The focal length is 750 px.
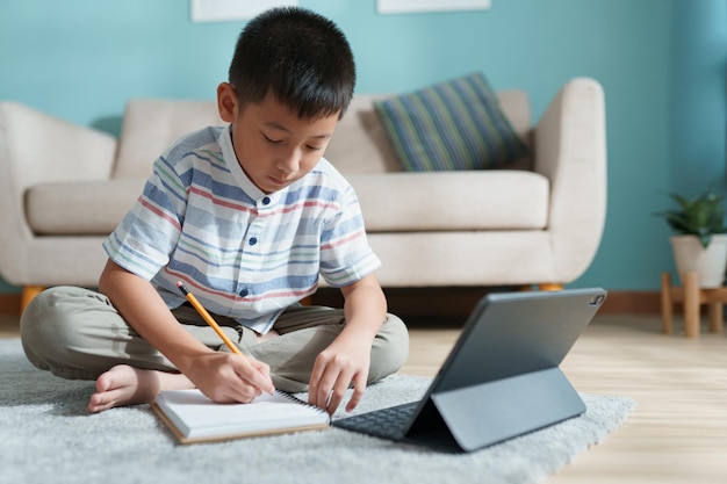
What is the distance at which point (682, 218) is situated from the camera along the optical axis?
2.00 m

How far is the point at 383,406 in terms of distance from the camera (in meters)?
0.91

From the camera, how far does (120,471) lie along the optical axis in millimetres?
612

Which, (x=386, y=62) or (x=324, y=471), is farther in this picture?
(x=386, y=62)

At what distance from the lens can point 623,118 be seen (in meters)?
2.40

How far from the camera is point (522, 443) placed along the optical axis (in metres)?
0.71

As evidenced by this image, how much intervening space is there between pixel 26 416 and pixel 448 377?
0.49 m

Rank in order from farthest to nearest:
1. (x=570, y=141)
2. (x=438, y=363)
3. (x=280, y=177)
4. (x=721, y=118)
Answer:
(x=721, y=118) > (x=570, y=141) > (x=438, y=363) > (x=280, y=177)

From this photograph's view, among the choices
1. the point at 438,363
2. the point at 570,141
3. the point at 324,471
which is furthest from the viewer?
the point at 570,141

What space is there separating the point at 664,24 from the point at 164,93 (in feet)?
5.46

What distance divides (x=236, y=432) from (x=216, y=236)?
1.06 feet

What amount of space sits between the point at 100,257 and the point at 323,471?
4.65 ft

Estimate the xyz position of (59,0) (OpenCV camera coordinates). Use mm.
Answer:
(-1045, -831, 2586)

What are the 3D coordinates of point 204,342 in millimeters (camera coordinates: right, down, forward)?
(-210, 134, 998)

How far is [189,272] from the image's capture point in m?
0.97

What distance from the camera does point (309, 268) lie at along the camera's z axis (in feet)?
3.37

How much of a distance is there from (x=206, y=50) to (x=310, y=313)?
5.61 ft

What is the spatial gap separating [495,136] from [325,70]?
1.38 m

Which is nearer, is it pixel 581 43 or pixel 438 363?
pixel 438 363

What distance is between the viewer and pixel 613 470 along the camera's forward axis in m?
0.66

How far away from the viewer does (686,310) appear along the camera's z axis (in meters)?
1.84

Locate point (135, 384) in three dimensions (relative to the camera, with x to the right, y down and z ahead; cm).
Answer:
(-27, 17, 87)

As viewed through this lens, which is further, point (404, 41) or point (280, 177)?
point (404, 41)
